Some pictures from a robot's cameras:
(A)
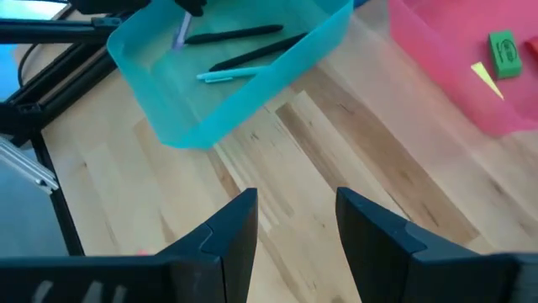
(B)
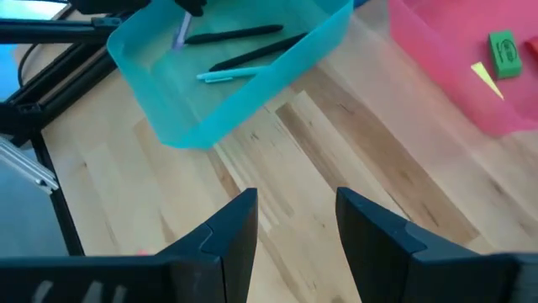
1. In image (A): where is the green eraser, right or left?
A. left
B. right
B
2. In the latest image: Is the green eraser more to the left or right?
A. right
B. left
A
